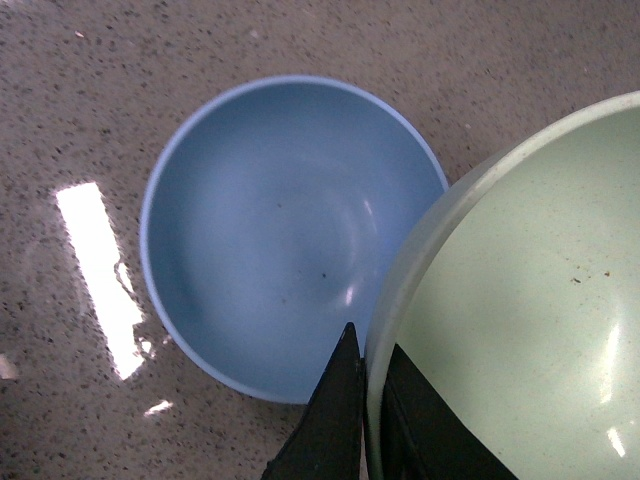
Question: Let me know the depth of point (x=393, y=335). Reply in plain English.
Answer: Point (x=393, y=335) lies at roughly 7.8 centimetres from the camera.

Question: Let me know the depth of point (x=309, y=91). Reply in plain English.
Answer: Point (x=309, y=91) lies at roughly 16.6 centimetres from the camera.

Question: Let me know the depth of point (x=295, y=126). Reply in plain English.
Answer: Point (x=295, y=126) lies at roughly 18.2 centimetres from the camera.

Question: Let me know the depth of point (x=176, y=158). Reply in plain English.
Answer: Point (x=176, y=158) lies at roughly 14.9 centimetres from the camera.

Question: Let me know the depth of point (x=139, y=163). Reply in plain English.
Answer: Point (x=139, y=163) lies at roughly 19.5 centimetres from the camera.

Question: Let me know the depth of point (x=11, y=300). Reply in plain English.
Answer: Point (x=11, y=300) lies at roughly 17.7 centimetres from the camera.

